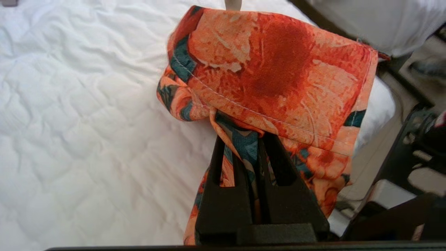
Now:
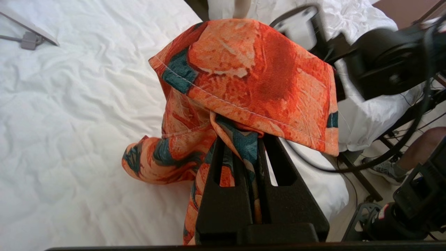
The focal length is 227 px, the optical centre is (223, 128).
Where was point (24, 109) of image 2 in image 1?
[29, 73]
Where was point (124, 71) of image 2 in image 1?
[117, 10]
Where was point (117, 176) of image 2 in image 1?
[137, 124]
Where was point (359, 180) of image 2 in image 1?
[406, 88]
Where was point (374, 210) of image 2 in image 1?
[429, 117]
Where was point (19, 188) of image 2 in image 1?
[50, 149]
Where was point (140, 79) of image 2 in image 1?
[136, 15]
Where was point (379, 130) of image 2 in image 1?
[437, 22]
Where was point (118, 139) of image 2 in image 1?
[130, 87]
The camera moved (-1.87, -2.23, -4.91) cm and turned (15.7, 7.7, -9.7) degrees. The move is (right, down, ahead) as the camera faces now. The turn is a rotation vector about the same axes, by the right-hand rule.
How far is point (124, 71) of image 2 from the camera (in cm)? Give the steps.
In image 1: (117, 10)
Lens distortion: small
Corrected for the turn = (117, 10) rotated by (-15.7, -7.7, 9.7) degrees = (107, 58)
Parallax in x = 107 − 124 = -17 px
Pixels from centre = 107 − 223 = -116 px
Depth = (focal length × move right − pixels from centre × move ahead) / parallax = (227 × (-1.87) − (-116) × (-4.91)) / (-17) = (-424.49 − 569.56) / (-17) = -994.05 / (-17) = 58.5 cm
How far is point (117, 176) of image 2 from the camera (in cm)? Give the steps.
In image 1: (137, 124)
Lens distortion: small
Corrected for the turn = (137, 124) rotated by (-15.7, -7.7, 9.7) degrees = (94, 170)
Parallax in x = 94 − 117 = -23 px
Pixels from centre = 94 − 223 = -129 px
Depth = (focal length × move right − pixels from centre × move ahead) / parallax = (227 × (-1.87) − (-129) × (-4.91)) / (-23) = (-424.49 − 633.39) / (-23) = -1057.88 / (-23) = 46.0 cm
